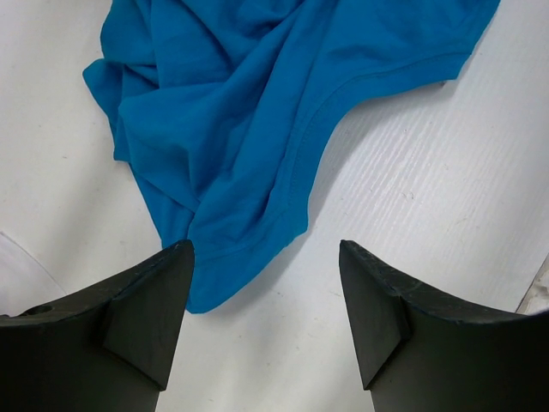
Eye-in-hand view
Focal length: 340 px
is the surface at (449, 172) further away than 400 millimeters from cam no
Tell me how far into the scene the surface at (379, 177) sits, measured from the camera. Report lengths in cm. 24.3 centimeters
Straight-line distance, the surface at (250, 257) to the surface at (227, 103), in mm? 102 millimeters
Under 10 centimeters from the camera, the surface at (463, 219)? no
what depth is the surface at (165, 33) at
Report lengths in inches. 8.6 inches
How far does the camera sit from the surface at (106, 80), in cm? 26.0 centimeters
